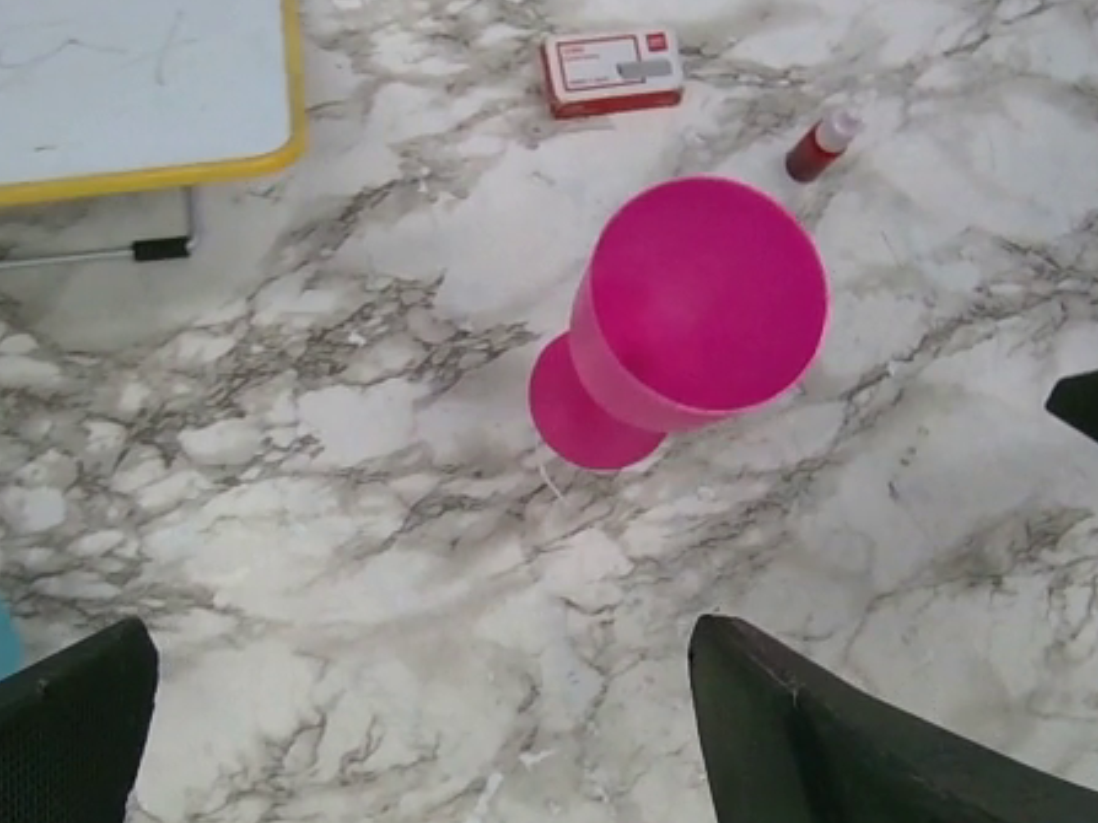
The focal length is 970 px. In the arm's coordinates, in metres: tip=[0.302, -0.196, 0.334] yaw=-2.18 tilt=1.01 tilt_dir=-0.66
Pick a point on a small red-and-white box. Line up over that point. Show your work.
Small red-and-white box: pixel (600, 74)
Where the gripper would land: (399, 645)
Gap right in the picture ≈ 0.102 m
Gap up in the picture ≈ 0.288 m
Picture right, in the arm's axes = (cos(yaw), sin(yaw)) = (cos(-2.18), sin(-2.18)) = (-0.572, -0.820)
Picture up, in the arm's axes = (-sin(yaw), cos(yaw)) = (0.820, -0.572)
Move = gap right · picture right + gap up · picture up = 0.102 · (-0.572, -0.820) + 0.288 · (0.820, -0.572) = (0.178, -0.248) m
Target = tip + move = (0.302, -0.196) + (0.178, -0.248) = (0.480, -0.444) m
Length of the move = √(0.178² + (-0.248)²) = 0.305 m
Lined up already (within 0.02 m)? 0.305 ≥ 0.02, so no
